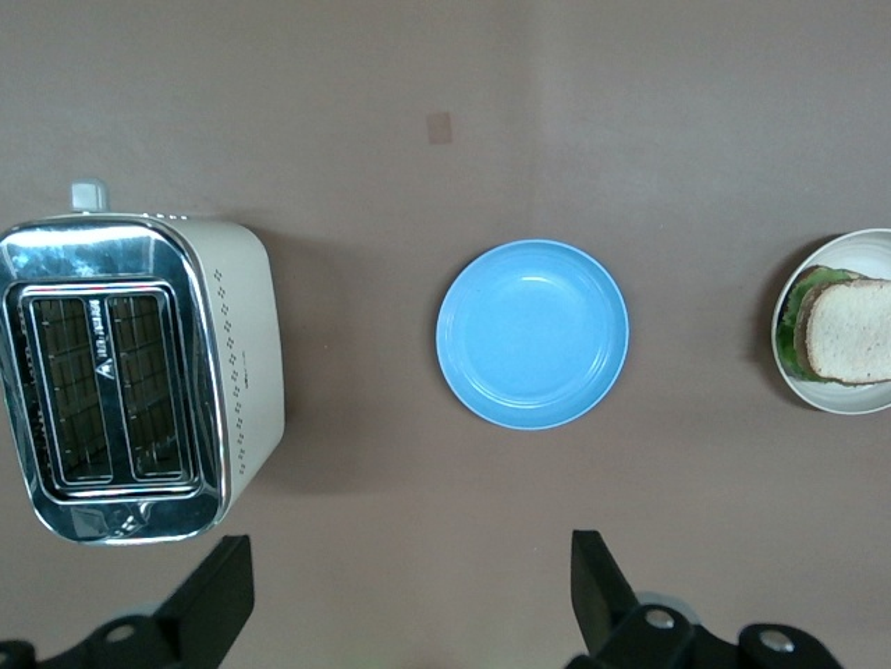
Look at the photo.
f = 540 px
jaw tip to the cream toaster distance:
0.324 m.
the blue plate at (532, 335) horizontal side vs hand:
Right.
gripper line to the blue plate, vertical (wrist cam):
Up by 0.032 m.
the blue plate ahead of fingertips along the approach axis:
0.408 m.
